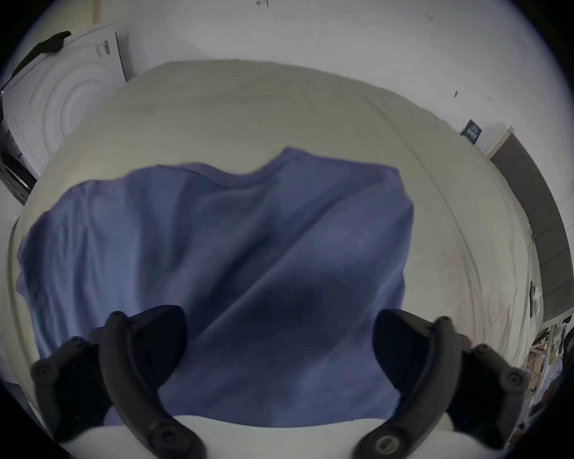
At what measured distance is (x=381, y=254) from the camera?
0.467ft

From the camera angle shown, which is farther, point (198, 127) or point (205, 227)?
point (198, 127)

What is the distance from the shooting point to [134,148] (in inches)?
6.21

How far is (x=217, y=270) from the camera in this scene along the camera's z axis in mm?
111

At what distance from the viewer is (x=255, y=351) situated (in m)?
0.09

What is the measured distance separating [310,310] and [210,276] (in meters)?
0.07

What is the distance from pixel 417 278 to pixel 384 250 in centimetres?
5.0

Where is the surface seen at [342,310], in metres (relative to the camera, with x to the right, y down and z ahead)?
(0.040, 0.057, 0.115)

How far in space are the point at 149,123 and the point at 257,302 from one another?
0.29 metres

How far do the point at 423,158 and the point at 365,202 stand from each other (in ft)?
0.74

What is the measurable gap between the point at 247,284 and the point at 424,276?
16.9 cm

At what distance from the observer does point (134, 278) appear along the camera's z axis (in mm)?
97

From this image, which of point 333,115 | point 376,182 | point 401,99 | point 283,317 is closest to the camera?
point 283,317

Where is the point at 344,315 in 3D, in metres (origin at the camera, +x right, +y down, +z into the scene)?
(0.041, 0.061, 0.114)

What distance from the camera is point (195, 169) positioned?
6.00 inches

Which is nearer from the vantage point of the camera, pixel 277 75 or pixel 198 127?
pixel 198 127

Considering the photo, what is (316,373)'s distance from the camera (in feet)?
0.31

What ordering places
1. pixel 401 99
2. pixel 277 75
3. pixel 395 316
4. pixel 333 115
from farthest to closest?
pixel 401 99
pixel 277 75
pixel 333 115
pixel 395 316

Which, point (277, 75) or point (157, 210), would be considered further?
point (277, 75)

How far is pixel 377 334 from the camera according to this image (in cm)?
8.4

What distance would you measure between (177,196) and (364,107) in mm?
387

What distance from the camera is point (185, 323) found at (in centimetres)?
8.1

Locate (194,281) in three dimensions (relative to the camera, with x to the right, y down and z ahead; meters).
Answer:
(-0.059, 0.033, 0.102)
